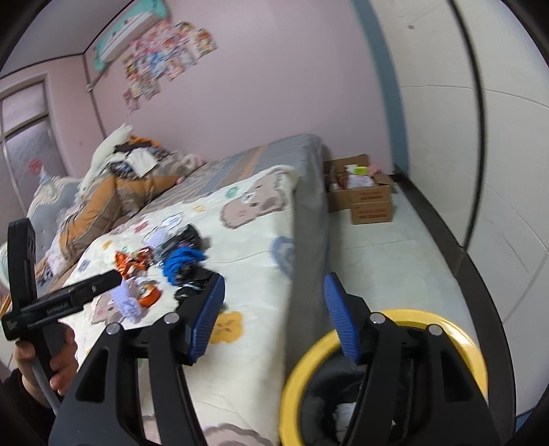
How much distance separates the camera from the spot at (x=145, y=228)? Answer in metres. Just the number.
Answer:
0.749
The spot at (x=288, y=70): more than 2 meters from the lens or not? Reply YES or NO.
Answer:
NO
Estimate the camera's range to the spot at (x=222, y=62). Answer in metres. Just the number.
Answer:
1.329
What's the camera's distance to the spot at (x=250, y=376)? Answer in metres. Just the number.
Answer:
0.196
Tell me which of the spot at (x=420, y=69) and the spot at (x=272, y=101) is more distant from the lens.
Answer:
spot at (x=272, y=101)
